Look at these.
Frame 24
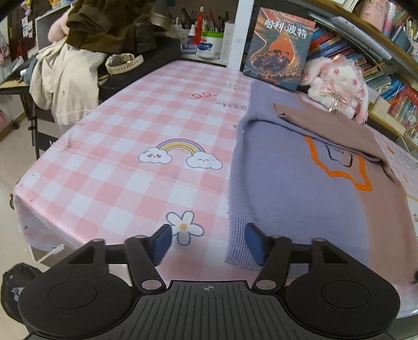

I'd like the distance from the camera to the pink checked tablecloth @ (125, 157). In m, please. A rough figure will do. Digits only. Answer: 0.23
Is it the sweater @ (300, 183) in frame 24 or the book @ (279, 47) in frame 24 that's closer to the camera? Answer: sweater
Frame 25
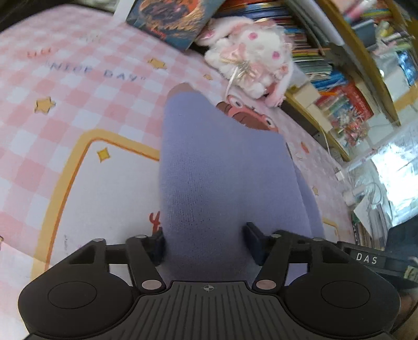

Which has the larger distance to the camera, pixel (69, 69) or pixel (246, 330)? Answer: pixel (69, 69)
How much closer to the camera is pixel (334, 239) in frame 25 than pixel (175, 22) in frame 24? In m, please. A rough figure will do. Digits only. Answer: 0.25
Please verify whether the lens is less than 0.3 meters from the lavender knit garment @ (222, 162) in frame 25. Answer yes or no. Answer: Yes.
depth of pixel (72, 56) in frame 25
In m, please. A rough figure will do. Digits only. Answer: 0.18
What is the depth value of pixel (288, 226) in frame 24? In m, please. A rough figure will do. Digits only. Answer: 0.19
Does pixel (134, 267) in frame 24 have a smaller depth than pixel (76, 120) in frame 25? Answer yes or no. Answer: Yes.
